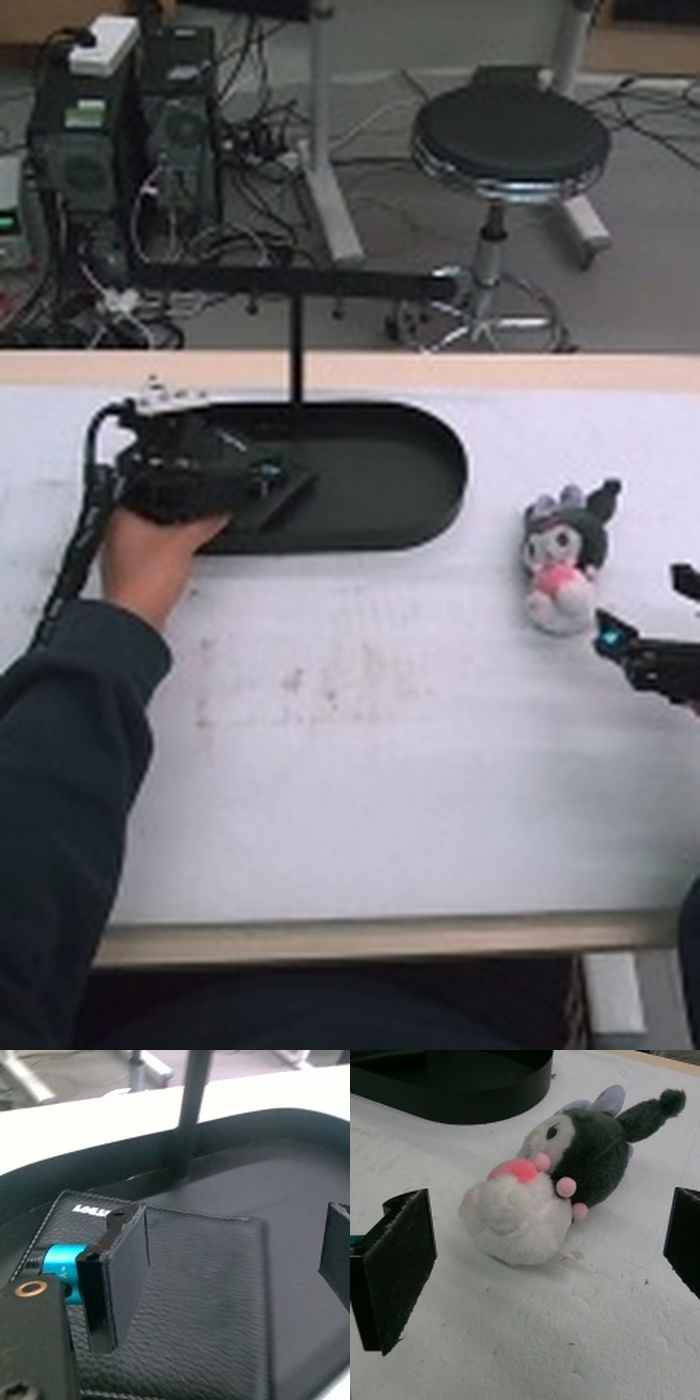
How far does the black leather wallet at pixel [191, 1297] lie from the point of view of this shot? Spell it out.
Fourteen centimetres.
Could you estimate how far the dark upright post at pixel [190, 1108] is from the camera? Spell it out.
Seventeen centimetres.
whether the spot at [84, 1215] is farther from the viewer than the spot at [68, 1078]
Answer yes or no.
No.
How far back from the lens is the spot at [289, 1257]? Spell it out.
Eighteen centimetres.
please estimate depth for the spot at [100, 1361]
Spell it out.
Twelve centimetres.
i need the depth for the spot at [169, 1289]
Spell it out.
Fourteen centimetres.
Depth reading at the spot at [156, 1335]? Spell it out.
Thirteen centimetres.
